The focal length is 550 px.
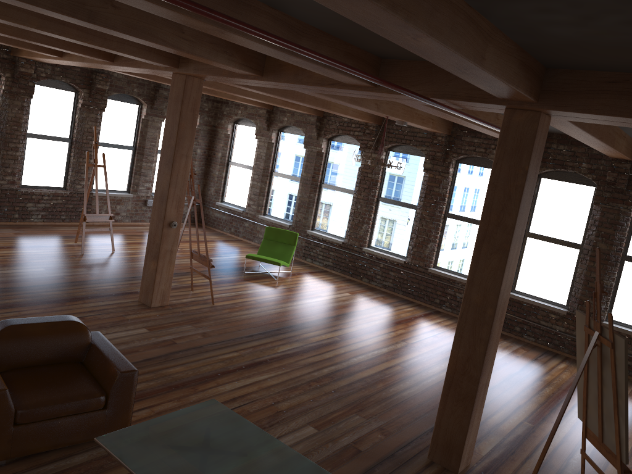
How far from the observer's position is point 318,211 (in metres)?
11.8

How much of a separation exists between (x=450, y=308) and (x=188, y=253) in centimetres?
504

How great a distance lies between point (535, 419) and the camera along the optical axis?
6002 millimetres

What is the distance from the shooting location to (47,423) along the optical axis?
383 centimetres

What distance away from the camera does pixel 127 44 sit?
6.19 metres

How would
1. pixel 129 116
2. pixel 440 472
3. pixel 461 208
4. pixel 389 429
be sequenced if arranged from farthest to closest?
pixel 129 116 > pixel 461 208 > pixel 389 429 > pixel 440 472

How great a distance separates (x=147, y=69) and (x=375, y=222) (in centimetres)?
545

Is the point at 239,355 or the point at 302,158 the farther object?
the point at 302,158

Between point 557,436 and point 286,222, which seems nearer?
point 557,436

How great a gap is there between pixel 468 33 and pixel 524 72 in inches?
38.8

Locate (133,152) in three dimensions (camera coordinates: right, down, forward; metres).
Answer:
(-4.08, -1.33, 12.22)

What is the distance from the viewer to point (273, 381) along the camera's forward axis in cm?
574

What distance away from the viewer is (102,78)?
10892mm

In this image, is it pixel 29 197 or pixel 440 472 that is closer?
pixel 440 472

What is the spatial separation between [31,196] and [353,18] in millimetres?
9778

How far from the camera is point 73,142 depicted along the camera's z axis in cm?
1105

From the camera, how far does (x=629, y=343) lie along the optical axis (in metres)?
8.04

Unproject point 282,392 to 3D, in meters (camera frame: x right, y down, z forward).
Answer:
(-0.34, 1.83, 5.53)

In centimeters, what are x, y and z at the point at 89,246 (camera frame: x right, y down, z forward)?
(-405, 62, 980)

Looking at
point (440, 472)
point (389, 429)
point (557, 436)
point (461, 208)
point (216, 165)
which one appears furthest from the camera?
point (216, 165)

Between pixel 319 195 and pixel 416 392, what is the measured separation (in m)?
6.23

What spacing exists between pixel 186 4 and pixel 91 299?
560 centimetres

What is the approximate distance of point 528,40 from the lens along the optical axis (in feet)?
11.3
